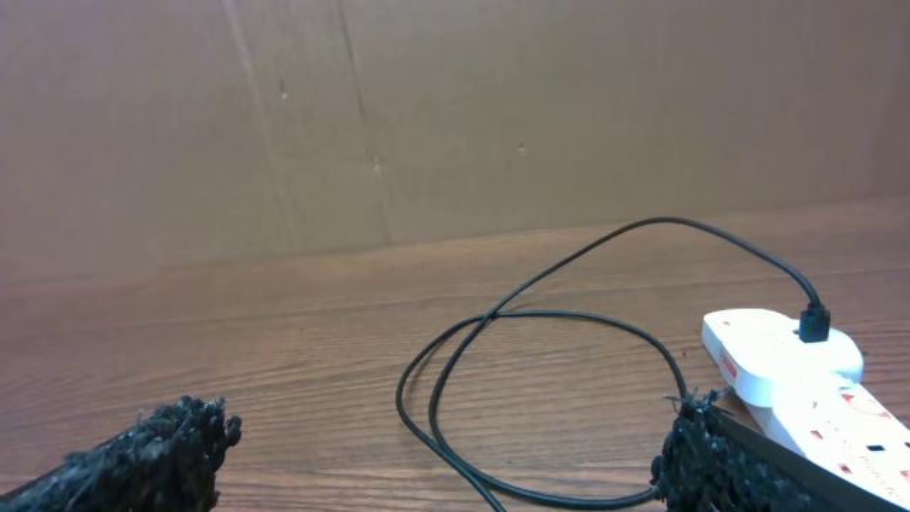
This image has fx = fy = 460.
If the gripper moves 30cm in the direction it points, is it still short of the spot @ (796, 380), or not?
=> no
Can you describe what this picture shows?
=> A black cable lies looped on a brown wood-grain surface, with one end plugged into a white adapter on a white power strip at the right, while two dark, rough-textured gripper fingertips show at the bottom and a plain brownish panel stands behind.
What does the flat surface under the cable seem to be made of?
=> It seems to be made of wood, or something with a brown wood-grain finish.
